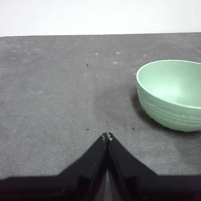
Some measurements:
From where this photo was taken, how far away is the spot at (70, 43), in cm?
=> 66.6 cm
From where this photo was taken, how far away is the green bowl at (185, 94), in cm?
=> 35.1 cm
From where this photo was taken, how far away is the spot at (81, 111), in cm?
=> 34.7 cm
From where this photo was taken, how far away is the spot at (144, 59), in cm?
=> 54.5 cm
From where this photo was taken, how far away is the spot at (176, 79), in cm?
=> 35.6 cm
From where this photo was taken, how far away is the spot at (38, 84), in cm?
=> 43.0 cm
